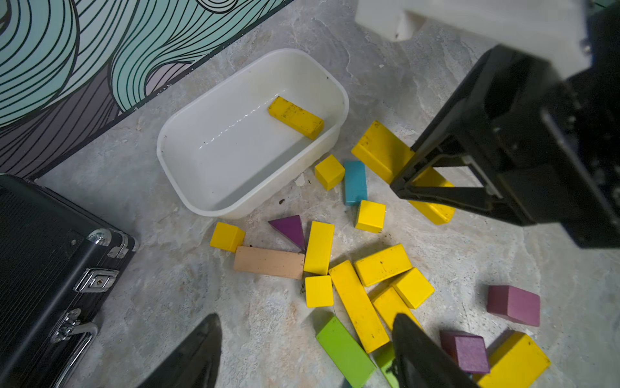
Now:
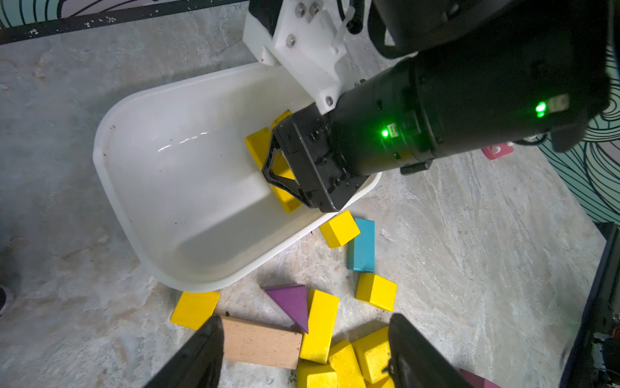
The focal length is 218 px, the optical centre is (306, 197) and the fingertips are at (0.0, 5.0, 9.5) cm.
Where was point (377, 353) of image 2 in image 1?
[371, 262]
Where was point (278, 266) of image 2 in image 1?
[285, 211]
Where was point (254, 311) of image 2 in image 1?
[269, 244]
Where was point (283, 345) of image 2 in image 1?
[289, 262]
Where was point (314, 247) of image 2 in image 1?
[313, 193]
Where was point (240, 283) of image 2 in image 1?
[257, 225]
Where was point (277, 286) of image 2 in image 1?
[280, 220]
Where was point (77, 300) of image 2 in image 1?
[166, 244]
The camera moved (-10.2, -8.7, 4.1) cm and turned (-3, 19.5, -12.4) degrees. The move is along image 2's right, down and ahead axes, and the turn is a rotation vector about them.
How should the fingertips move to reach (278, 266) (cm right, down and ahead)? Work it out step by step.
In image 1: (285, 211)
Lens distortion: small
With the camera's turn undone = (285, 211) rotated by (3, -19.5, 12.4) degrees = (203, 186)
Disparity in y = 186 - 266 = -80 px
Pixels from centre = 186 - 197 = -11 px
Depth = (focal length * move down - pixels from centre * move ahead) / disparity = (218 * (-8.7) - (-11) * 4.1) / (-80) = (-1896.6 - (-45.1)) / (-80) = -1851.5 / (-80) = 23.1 cm
Right of the camera: about -2.9 cm
Down from the camera: about 6.8 cm
From the fingertips = (right, down, depth) - fingertips = (-2.9, 6.8, 23.1) - (0.0, 5.0, 9.5) = (-2.9, 1.8, 13.6) cm
Between the fingers? no
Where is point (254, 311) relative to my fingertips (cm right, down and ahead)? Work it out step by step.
In image 1: (269, 244)
Lens distortion: small
With the camera's turn undone = (269, 244) rotated by (3, -19.5, 12.4) degrees = (176, 219)
Disparity in y = 219 - 311 = -92 px
Pixels from centre = 219 - 197 = 22 px
Depth = (focal length * move down - pixels from centre * move ahead) / disparity = (218 * (-8.7) - 22 * 4.1) / (-92) = (-1896.6 - 90.2) / (-92) = -1986.8 / (-92) = 21.6 cm
Right of the camera: about -5.1 cm
Down from the camera: about 10.6 cm
From the fingertips = (right, down, depth) - fingertips = (-5.1, 10.6, 21.6) - (0.0, 5.0, 9.5) = (-5.1, 5.6, 12.1) cm
Between the fingers? no
